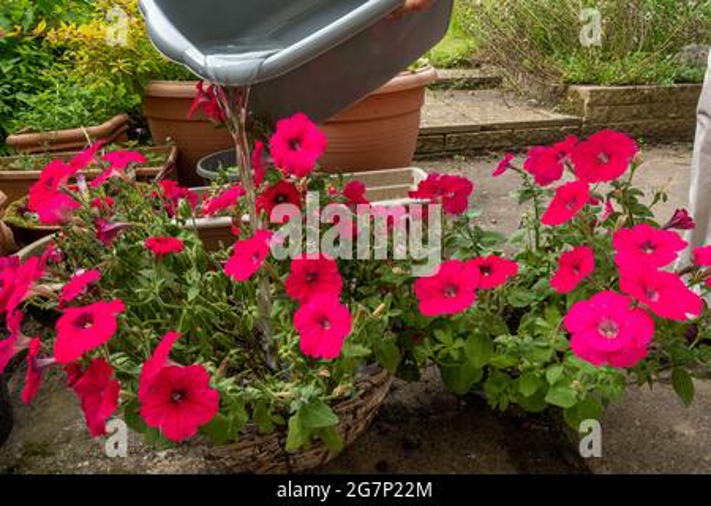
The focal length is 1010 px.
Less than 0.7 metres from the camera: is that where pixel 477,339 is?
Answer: No
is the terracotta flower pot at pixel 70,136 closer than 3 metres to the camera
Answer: Yes
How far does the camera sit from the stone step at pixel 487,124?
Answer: 2.97 metres
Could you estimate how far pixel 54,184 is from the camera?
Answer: 1.42 metres
